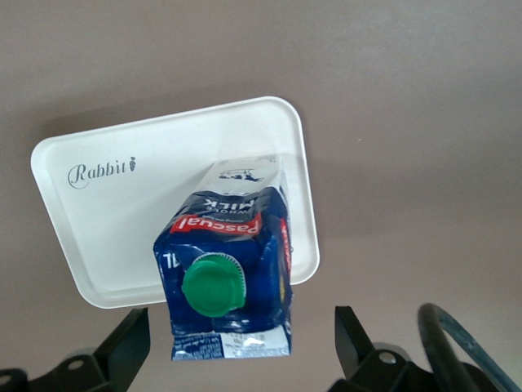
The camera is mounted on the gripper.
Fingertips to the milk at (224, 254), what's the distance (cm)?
3.2 centimeters.
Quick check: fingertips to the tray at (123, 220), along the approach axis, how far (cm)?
20.6 centimeters.
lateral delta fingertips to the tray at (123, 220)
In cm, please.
15.0 centimeters to the left.
